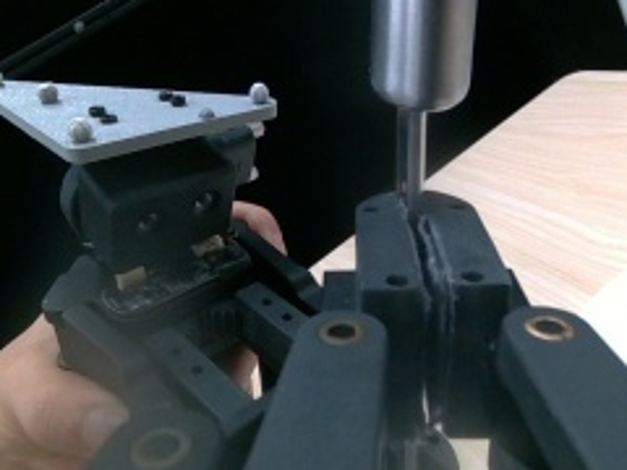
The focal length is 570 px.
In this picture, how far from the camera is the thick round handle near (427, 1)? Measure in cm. 8.3 cm
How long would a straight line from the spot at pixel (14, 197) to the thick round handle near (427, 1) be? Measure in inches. 46.9 in
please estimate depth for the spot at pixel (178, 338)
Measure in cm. 17.4 cm
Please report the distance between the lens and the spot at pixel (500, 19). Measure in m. 1.377 m
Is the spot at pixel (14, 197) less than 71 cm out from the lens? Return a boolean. False
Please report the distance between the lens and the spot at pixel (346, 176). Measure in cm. 140.3 cm
